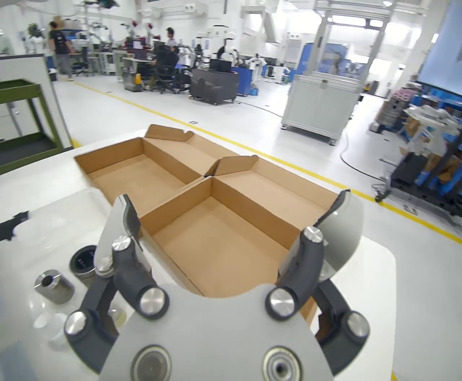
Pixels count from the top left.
Q: Width across the grey metal cylinder @ [50, 285], please. Report lengths in cm.
A: 4
Q: Depth to the grey metal cylinder @ [50, 285], please. Report lengths in cm.
A: 24
